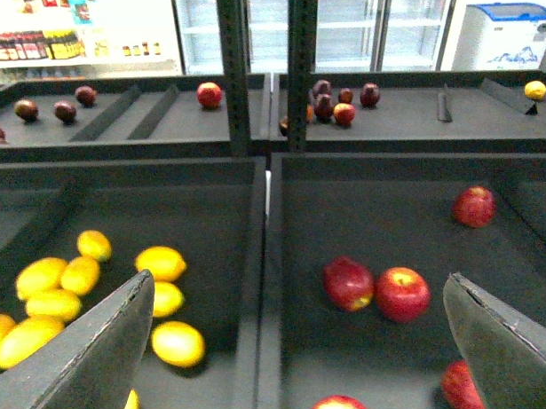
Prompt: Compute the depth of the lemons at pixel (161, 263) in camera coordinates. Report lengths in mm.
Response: 614 mm.

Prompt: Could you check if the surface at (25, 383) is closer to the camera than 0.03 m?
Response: Nope.

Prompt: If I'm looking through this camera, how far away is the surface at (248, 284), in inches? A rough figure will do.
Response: 21 in.

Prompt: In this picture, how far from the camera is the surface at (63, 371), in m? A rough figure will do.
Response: 0.06 m.

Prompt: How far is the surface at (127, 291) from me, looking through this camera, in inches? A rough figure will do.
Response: 3 in.

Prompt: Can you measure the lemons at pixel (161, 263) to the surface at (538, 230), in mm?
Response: 777 mm.

